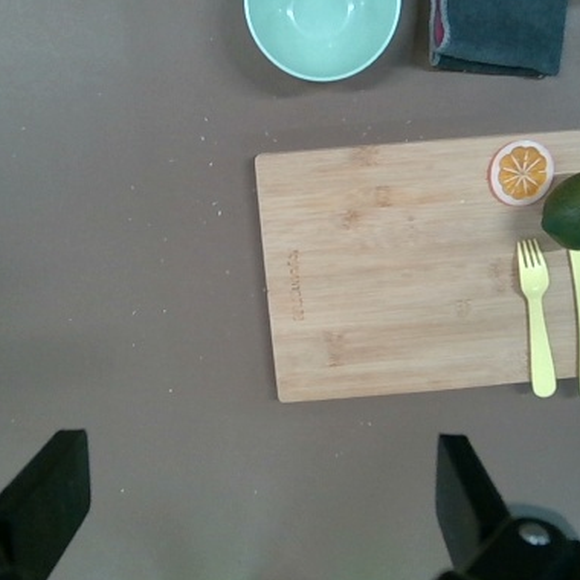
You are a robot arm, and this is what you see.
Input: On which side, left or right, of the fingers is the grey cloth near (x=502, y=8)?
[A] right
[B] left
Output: A
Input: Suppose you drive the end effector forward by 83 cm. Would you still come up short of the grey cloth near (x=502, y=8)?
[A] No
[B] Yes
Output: A
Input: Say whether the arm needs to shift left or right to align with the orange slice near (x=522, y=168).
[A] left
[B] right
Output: B
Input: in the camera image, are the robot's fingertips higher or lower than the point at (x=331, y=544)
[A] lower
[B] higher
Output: B
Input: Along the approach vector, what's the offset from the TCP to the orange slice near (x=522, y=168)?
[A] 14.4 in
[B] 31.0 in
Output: A
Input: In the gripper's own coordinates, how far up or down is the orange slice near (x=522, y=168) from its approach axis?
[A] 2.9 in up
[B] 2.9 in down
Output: A
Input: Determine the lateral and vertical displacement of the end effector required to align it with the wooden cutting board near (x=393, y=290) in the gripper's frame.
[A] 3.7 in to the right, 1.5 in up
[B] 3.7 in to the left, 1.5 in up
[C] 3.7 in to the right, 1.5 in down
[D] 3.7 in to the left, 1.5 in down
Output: C
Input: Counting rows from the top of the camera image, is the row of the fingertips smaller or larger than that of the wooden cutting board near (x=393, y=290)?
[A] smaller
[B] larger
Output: B
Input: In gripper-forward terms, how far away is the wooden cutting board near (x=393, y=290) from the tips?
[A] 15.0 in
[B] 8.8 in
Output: A
